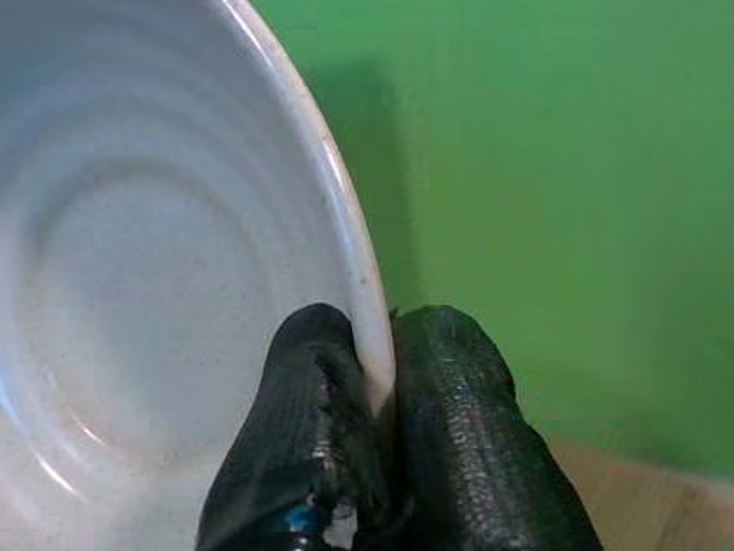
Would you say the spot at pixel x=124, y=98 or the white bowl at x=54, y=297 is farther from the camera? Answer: the white bowl at x=54, y=297
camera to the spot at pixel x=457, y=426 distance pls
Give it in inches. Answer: approx. 2.7 inches
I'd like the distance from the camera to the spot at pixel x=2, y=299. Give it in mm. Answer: approx. 158 millimetres
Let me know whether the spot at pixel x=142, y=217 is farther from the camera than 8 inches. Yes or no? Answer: no
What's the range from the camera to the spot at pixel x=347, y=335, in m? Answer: approx. 0.082 metres
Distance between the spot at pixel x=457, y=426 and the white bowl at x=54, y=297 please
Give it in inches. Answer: approx. 4.6 inches
